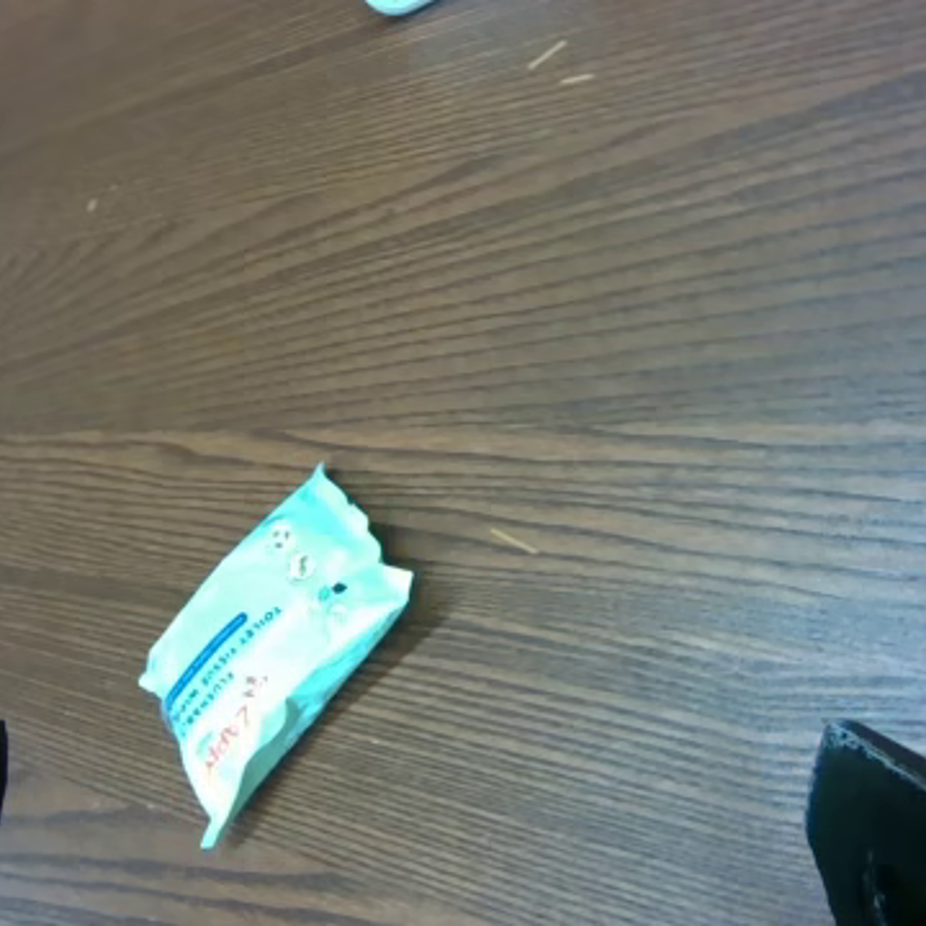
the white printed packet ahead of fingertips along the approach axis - 17.9 cm
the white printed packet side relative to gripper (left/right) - Left
